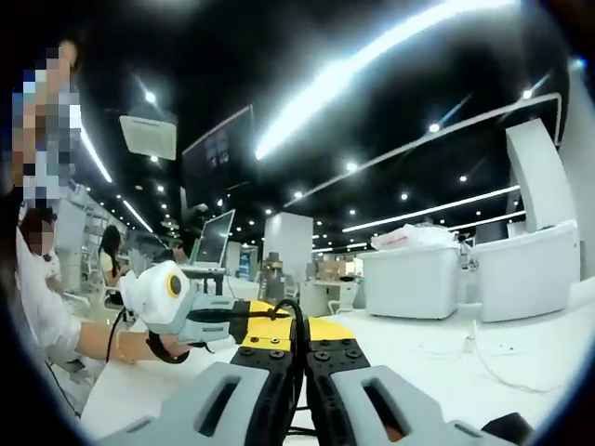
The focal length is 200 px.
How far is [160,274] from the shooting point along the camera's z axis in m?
0.166

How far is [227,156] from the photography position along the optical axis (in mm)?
800

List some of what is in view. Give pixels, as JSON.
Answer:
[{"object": "thin white cord", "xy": [503, 382]}, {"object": "person", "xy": [37, 307]}, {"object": "black cable", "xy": [299, 321]}]

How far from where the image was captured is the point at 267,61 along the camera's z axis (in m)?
1.511

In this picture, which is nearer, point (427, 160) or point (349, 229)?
point (427, 160)

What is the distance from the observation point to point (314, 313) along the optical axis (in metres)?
3.711

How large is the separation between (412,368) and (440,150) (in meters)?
3.561

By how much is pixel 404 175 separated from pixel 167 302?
13.599 feet

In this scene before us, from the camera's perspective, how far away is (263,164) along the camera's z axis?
3.649m

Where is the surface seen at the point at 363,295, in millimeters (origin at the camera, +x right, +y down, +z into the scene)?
(613, 771, 1973)

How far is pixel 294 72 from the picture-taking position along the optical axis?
1660 mm

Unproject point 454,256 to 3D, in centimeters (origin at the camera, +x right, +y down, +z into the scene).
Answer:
(52.1, 11.7, 54.4)

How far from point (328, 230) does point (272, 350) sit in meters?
5.805

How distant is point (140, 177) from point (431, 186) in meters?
6.579

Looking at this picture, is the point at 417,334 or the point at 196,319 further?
the point at 417,334

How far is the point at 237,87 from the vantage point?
179.7 centimetres

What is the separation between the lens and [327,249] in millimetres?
5658

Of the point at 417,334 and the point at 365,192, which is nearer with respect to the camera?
the point at 417,334
